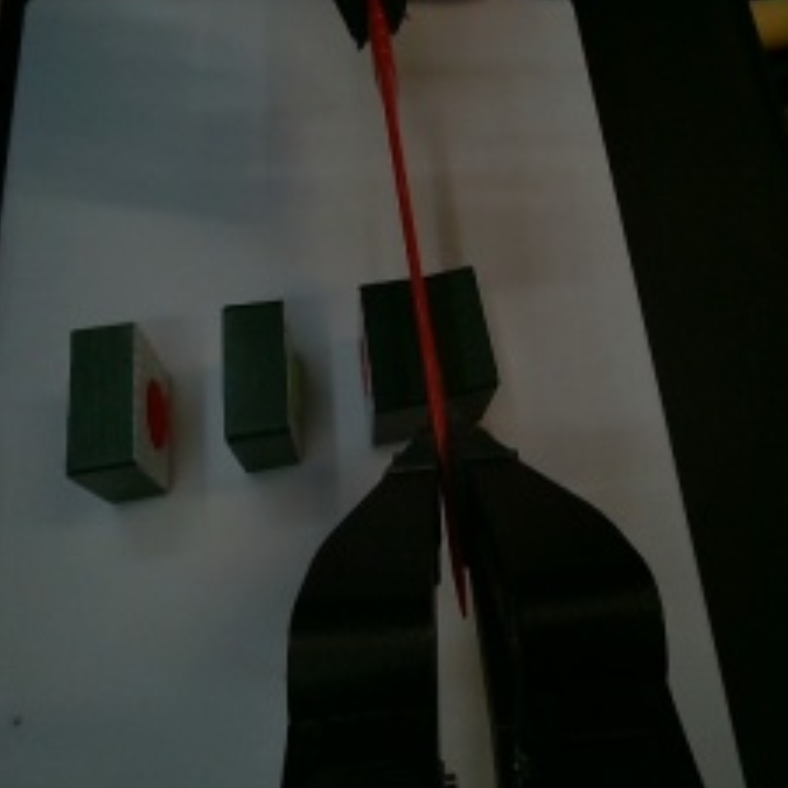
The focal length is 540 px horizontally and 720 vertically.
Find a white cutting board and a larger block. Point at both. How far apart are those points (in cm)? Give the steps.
White cutting board: pixel (176, 159), depth ≈ 23.1 cm
Larger block: pixel (117, 415), depth ≈ 16.1 cm
Offset across the image ≈ 7.9 cm
Depth offset = 23.1 - 16.1 = 7.0 cm
Straight-line distance = sqrt(offset across the image^2 + depth offset^2) = sqrt(7.9^2 + 7.0^2) = 10.6 cm
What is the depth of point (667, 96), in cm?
27.4
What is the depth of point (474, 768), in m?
0.173
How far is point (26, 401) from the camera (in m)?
0.194
